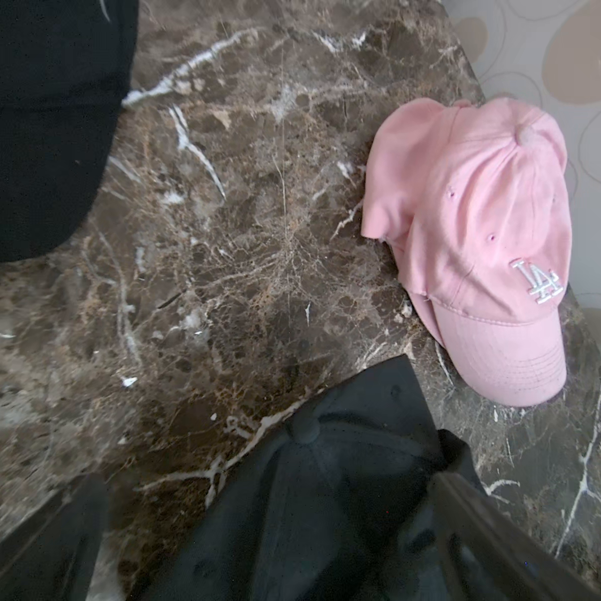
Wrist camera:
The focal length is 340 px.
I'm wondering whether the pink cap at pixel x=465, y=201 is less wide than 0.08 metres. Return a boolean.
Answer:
false
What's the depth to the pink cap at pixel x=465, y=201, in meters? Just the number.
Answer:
0.257
